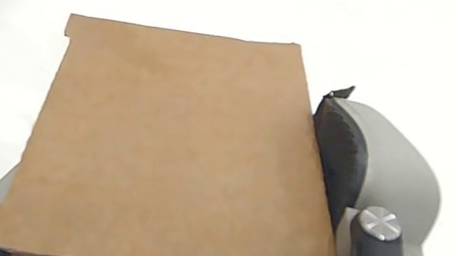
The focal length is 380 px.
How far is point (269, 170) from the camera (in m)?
0.10
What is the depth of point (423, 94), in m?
0.23
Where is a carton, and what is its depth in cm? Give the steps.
Pixel: (166, 198)
Opposite edges: (20, 164), (326, 205)
Size in the image = √((326 - 20)² + (205 - 164)²) = 309 px
Real size ≈ 7.5 cm
Distance from the camera = focal length · real size / size in the image = 380 · 7.5 / 309 = 9.2 cm
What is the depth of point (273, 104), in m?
0.11
